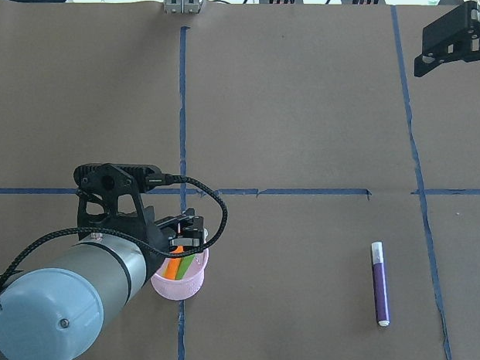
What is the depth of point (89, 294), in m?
0.432
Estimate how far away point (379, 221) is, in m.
0.885
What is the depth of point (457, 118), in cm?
94.9
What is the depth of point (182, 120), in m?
0.944
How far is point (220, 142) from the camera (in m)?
0.933
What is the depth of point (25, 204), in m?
0.889
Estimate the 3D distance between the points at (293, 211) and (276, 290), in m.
0.141
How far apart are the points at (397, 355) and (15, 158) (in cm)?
69.4
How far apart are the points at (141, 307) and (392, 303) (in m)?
0.385
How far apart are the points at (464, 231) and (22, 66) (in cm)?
81.7
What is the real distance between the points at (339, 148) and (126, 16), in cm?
47.6
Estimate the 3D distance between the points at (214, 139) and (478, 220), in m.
0.457
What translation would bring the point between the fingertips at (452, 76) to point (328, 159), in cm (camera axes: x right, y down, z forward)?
-5.6, 3.2, 32.9
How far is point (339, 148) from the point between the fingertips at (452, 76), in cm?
33.6
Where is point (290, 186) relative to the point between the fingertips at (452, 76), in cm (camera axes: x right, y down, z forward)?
-12.5, 8.2, 30.6
